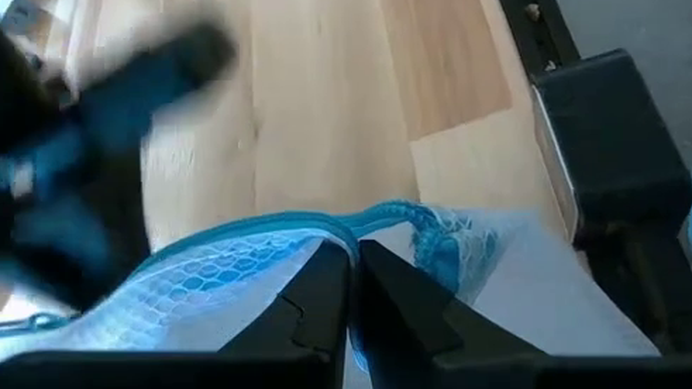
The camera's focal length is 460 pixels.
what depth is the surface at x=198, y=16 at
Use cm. 32.6 centimetres
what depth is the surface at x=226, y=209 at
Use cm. 24.8 centimetres
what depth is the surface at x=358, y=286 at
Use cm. 9.4 centimetres
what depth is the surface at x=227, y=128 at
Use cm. 26.9 centimetres
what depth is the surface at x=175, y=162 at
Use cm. 28.3 centimetres
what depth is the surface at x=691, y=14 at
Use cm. 86.2 centimetres
